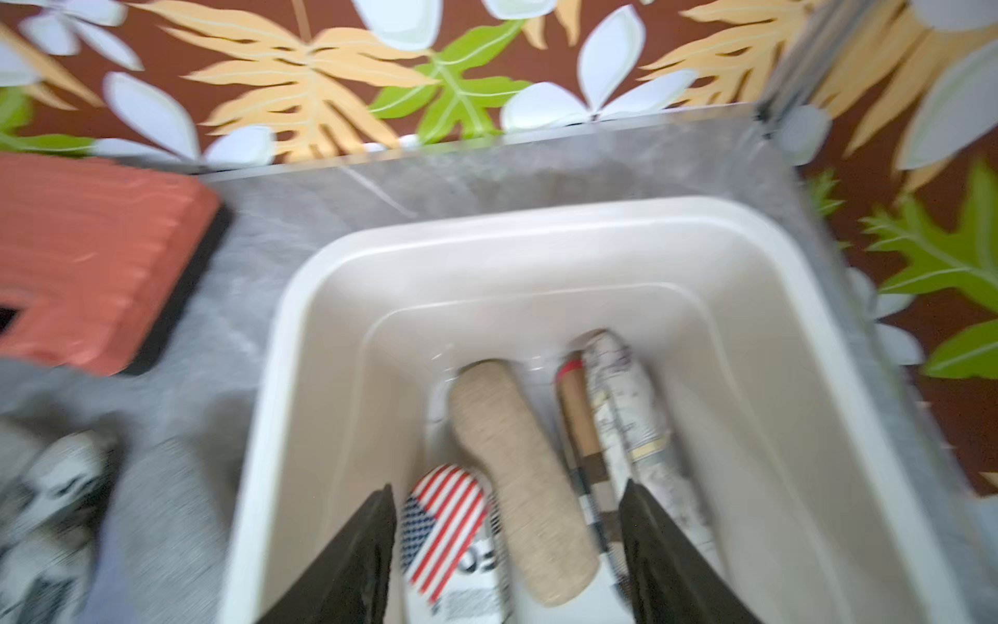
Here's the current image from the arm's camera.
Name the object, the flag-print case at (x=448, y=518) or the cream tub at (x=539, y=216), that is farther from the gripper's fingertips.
the flag-print case
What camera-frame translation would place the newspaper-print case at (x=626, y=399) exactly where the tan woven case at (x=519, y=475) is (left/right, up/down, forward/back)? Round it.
6 cm to the left; 6 cm down; 3 cm forward
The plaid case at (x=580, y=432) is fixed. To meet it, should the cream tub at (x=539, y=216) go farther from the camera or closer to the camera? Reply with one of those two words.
farther
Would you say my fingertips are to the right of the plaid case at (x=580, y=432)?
no
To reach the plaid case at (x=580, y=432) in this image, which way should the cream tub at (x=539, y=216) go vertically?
down
